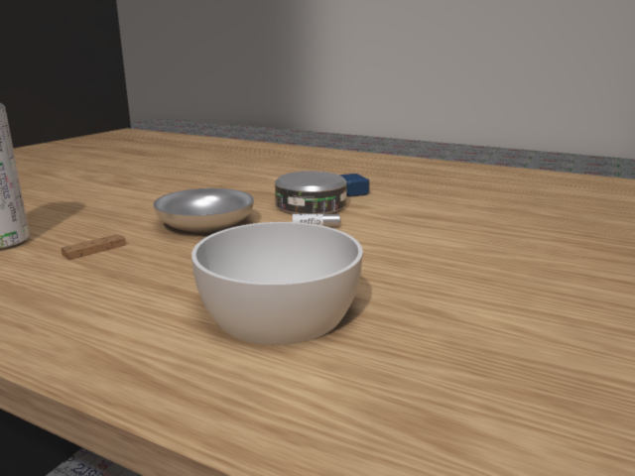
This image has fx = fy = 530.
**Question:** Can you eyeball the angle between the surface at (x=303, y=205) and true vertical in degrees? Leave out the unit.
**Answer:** 0

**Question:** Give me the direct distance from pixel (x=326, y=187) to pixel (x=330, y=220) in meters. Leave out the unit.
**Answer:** 0.051

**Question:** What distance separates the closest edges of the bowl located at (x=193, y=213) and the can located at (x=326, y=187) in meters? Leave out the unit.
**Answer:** 0.037

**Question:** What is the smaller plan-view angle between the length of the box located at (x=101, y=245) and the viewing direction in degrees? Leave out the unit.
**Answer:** 46

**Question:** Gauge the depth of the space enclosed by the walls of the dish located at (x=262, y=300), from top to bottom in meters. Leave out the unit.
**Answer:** 0.047

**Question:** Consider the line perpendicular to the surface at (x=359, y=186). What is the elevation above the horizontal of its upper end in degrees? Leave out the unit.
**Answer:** 2

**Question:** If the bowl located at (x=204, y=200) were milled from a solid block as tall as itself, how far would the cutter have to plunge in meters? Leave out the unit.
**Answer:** 0.024

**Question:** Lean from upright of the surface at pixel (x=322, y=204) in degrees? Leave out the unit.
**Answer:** 0

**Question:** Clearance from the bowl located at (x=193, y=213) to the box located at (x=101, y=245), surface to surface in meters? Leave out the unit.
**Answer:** 0.041

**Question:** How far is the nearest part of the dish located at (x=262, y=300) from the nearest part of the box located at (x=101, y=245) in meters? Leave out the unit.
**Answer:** 0.150

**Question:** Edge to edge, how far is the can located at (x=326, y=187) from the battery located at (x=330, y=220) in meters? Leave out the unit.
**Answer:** 0.026

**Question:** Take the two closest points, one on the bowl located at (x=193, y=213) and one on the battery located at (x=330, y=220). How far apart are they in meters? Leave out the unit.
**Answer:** 0.043

